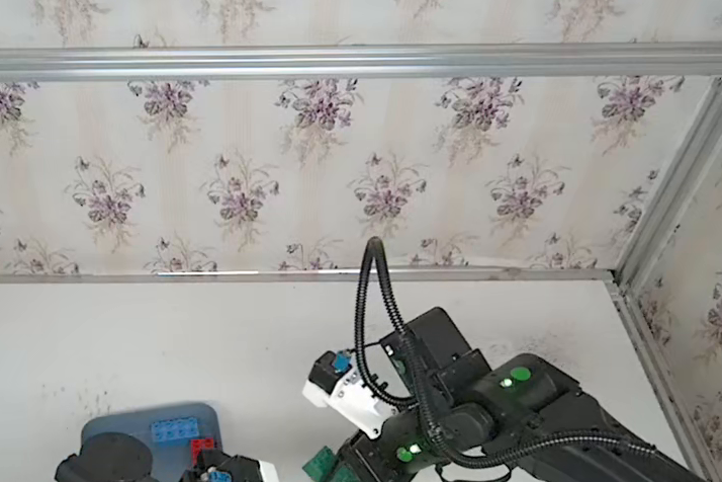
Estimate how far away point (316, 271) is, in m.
1.28
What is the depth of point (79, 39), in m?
0.98
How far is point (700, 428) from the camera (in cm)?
110.6
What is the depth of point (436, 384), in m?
0.63
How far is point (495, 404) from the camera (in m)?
0.56
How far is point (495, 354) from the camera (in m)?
1.14
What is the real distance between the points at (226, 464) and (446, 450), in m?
0.20
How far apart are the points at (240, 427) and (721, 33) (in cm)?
82.6
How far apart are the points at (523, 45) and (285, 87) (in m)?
0.32
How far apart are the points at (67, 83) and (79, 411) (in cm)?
46.3
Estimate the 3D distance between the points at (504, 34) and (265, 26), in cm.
31.7
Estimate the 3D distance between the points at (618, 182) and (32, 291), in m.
0.96
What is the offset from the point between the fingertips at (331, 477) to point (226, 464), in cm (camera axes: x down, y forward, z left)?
-3.3, -11.9, 10.8
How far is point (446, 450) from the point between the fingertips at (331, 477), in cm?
21.5
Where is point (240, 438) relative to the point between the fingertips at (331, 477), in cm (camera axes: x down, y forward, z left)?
-1.1, 24.7, 10.4
